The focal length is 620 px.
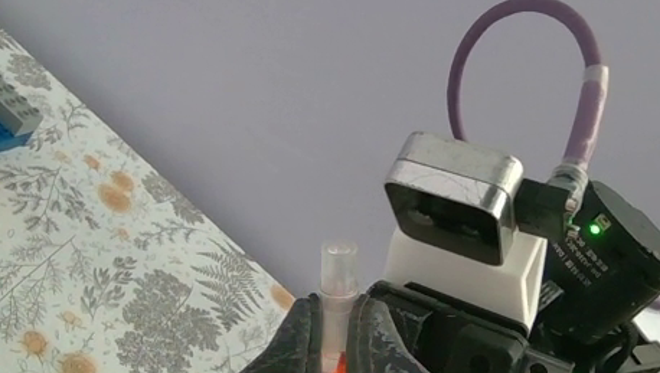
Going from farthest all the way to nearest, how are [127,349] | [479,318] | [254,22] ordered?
[254,22] > [127,349] > [479,318]

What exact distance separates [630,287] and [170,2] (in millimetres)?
646

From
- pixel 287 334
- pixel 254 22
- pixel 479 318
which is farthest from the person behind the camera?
pixel 254 22

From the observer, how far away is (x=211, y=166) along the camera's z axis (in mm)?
803

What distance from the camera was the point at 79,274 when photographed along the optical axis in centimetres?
56.4

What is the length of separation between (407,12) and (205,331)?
41.6cm

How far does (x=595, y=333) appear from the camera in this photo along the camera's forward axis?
271 mm

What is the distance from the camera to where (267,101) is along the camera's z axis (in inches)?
30.30

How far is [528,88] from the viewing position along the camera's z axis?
710 mm

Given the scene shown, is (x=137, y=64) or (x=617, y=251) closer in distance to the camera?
(x=617, y=251)

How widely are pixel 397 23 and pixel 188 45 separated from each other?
0.25 meters

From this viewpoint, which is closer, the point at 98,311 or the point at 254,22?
the point at 98,311

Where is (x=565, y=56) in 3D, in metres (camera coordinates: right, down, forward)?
(0.263, -0.144, 0.693)

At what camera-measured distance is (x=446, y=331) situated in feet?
0.71

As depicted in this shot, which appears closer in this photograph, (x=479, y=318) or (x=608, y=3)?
(x=479, y=318)

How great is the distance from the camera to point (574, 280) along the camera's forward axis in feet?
0.88

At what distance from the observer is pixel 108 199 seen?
67.9cm

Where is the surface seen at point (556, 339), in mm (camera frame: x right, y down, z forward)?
(110, 74, 290)

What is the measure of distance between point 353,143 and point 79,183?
0.31 metres

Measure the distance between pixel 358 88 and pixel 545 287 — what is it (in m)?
0.50

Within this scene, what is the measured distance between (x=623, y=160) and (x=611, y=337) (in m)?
0.47

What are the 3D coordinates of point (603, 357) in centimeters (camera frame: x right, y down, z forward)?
(14.0, 8.8, 30.5)

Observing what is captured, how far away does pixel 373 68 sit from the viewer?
2.420ft
